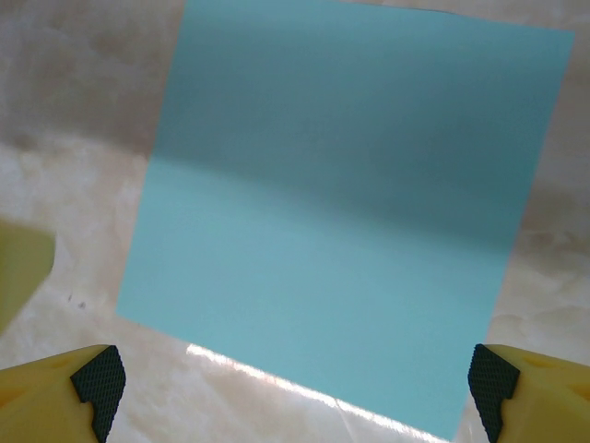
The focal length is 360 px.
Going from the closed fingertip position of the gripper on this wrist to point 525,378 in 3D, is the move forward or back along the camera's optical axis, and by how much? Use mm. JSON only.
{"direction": "back", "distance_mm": 21}

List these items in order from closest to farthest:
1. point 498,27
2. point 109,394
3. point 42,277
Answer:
point 109,394, point 42,277, point 498,27

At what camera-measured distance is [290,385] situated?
0.193 m

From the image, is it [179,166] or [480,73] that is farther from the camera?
[179,166]

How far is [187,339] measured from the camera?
0.207 metres

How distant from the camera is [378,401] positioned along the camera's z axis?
0.598 feet

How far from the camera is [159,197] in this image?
0.210 meters

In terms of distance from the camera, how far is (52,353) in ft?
0.757

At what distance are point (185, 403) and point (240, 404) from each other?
3.4 cm

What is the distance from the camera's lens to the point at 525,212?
0.165 m

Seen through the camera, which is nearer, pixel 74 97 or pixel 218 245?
pixel 218 245

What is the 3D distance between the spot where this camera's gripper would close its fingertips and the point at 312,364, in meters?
0.104

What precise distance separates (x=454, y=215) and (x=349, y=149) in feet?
0.196

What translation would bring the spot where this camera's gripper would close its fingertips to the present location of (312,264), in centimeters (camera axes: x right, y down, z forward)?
(0.9, -1.5, 9.6)

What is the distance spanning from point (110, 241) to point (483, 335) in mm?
211

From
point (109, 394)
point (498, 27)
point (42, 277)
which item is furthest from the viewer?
point (498, 27)

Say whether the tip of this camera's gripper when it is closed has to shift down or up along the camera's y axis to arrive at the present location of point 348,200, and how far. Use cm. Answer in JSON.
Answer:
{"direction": "up", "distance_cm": 4.8}

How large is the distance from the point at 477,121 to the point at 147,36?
18.8cm

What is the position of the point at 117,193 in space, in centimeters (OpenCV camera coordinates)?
(-10.7, -1.9, 21.7)

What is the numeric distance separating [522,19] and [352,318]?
0.530 ft

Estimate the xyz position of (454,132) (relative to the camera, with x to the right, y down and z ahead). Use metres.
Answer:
(0.076, -0.044, 0.172)

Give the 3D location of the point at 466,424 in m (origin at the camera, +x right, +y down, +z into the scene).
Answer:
(0.082, 0.095, 0.173)

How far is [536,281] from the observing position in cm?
16.5

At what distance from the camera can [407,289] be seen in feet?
0.585

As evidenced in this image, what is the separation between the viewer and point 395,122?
0.586ft

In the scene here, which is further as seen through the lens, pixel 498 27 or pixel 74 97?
pixel 74 97
